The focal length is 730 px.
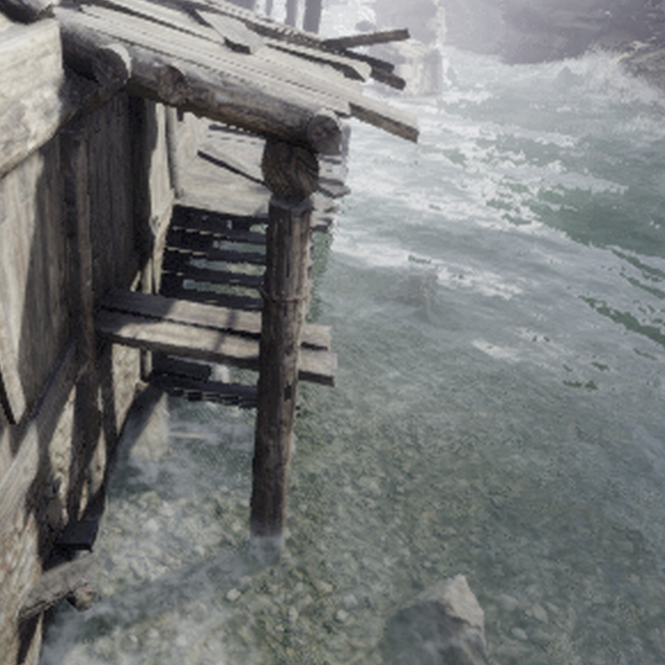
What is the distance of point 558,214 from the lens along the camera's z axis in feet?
72.2

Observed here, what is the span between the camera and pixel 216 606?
8014 millimetres

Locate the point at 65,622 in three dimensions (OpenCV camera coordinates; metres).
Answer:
(-2.82, 3.06, 7.33)

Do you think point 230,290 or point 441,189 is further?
point 441,189

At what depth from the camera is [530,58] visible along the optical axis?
146ft

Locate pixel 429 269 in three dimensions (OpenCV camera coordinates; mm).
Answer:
(2019, -1318, 16223)

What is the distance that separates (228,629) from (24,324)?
4096mm

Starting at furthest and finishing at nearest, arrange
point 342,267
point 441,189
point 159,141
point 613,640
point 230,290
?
point 441,189
point 342,267
point 230,290
point 159,141
point 613,640

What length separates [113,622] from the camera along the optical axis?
7489 millimetres

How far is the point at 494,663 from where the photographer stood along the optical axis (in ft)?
26.9

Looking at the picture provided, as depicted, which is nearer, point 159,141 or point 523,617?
point 523,617

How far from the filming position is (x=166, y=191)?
1130 centimetres

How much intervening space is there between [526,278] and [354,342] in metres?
5.91

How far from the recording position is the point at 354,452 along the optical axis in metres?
11.0

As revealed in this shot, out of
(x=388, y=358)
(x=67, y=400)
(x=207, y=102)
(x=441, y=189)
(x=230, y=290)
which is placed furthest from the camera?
(x=441, y=189)

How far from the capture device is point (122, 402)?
9443mm

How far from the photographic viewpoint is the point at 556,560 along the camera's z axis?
32.2 feet

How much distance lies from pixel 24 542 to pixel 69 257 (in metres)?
2.67

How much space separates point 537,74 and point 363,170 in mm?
21131

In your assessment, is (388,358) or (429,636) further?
(388,358)

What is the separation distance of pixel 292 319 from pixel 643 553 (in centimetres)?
616

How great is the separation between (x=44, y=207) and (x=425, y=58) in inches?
1287

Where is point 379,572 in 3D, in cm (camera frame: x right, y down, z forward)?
(55, 298, 903)
